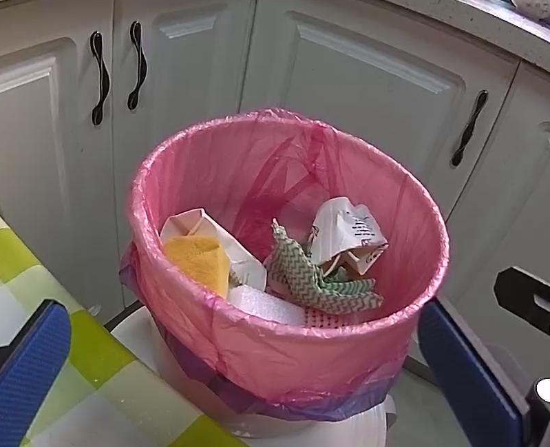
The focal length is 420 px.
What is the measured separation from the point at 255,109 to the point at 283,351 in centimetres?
63.9

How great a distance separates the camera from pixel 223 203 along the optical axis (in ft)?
1.40

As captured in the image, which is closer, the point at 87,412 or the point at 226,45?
the point at 87,412

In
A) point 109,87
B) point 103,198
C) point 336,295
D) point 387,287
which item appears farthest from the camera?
point 103,198

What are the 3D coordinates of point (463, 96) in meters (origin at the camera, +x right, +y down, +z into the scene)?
(0.284, -0.182, 0.569)

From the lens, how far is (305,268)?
0.34 metres

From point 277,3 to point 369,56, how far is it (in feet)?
0.61

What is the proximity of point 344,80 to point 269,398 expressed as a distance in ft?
1.78

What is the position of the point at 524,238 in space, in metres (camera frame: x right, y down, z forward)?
(0.411, 0.033, 0.613)

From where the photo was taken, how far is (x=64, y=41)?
0.41m

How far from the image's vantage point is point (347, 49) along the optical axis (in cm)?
63.4

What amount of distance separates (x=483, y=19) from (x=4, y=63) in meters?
0.59

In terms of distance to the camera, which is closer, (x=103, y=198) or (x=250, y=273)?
(x=250, y=273)

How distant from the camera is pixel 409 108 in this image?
625mm

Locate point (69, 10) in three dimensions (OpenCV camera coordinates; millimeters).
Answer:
(-229, -236, 392)

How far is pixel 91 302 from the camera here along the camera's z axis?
0.71 meters

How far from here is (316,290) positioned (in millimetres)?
338

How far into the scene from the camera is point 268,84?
749mm

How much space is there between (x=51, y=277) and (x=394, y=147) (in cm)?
55.7

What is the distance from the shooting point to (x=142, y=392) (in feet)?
0.81

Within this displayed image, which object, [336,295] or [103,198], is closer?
[336,295]

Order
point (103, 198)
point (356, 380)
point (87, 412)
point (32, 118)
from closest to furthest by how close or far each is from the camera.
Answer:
point (87, 412)
point (356, 380)
point (32, 118)
point (103, 198)

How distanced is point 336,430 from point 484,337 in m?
0.50
